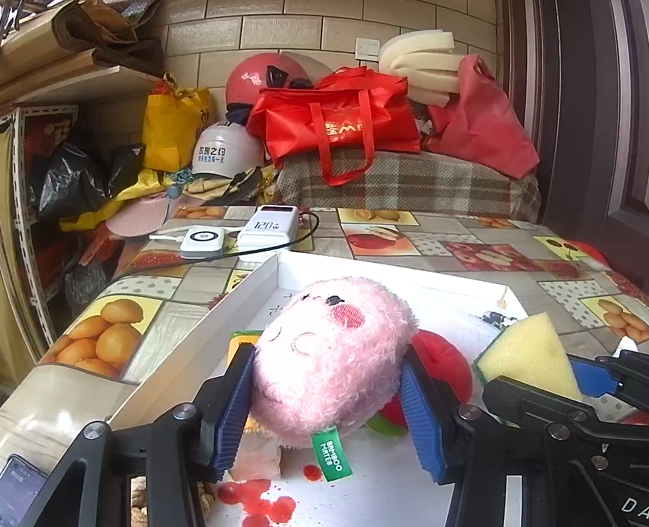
[request] The spot at pixel 214,124 — depth? Give it in mm. Roughly is fine.
[reply] 789
[request] The spot at pixel 356,333 — depth? Give it in mm. Roughly is fine.
[reply] 100
[request] The spot at pixel 296,431 — depth? Give it in mm. Roughly is fine.
[reply] 89
[request] The spot at pixel 68,162 — depth? Give it in mm. Roughly is fine.
[reply] 639
[request] The spot at pixel 263,181 — depth? Give it in mm. Roughly is fine.
[reply] 806
